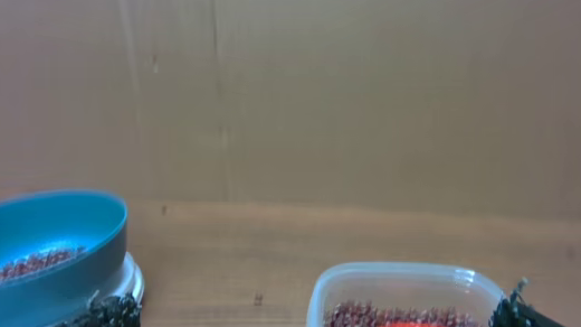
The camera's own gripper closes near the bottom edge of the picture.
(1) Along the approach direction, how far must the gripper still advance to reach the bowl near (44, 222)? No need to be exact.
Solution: Roughly 0.27 m ahead of the tips.
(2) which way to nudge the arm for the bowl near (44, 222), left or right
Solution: Confirmed: left.
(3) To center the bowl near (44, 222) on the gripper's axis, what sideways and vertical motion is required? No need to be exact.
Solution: It's 0.30 m left and 0.13 m down.
